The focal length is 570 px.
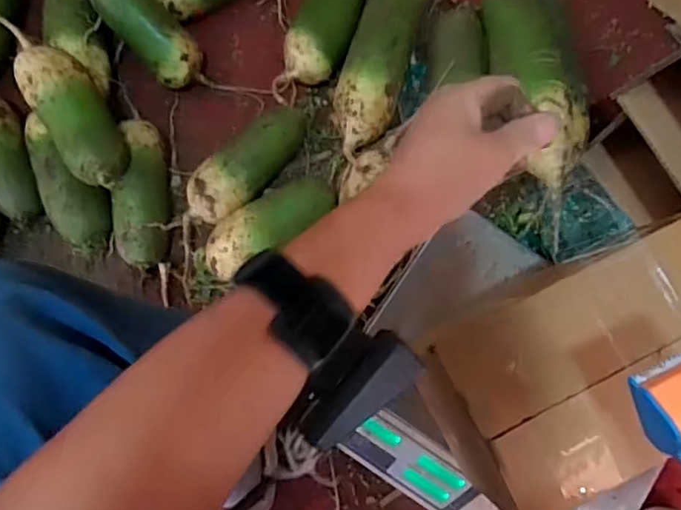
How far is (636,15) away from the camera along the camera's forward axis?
2.536 feet

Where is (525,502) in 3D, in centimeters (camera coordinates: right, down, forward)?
(12.8, 17.2, 39.4)

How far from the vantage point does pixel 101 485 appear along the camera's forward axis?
0.21m

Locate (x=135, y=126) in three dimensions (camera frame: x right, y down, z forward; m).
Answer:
(-0.232, -0.145, 0.651)

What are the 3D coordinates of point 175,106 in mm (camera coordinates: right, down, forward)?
(-207, -184, 717)

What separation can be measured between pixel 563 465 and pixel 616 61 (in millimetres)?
574

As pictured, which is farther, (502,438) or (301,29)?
(301,29)

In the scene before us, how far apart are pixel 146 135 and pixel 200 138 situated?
0.255 ft

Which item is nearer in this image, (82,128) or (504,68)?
(82,128)

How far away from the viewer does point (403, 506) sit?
0.65 meters

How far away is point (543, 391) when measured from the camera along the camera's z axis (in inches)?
16.00

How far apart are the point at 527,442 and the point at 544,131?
21.3 cm

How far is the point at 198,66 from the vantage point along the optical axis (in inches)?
27.00

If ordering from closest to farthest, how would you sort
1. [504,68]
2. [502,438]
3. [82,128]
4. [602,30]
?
[502,438]
[82,128]
[504,68]
[602,30]

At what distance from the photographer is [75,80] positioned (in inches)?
23.64

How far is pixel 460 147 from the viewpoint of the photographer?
1.001 ft

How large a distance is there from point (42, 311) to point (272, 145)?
0.41 metres

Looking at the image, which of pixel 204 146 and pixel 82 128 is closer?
pixel 82 128

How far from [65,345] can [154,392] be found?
8.2cm

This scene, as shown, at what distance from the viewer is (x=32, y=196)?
0.65 m

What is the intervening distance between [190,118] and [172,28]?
0.11m

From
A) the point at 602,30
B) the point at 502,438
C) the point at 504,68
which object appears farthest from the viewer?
the point at 602,30

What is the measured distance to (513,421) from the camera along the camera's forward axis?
1.301 feet
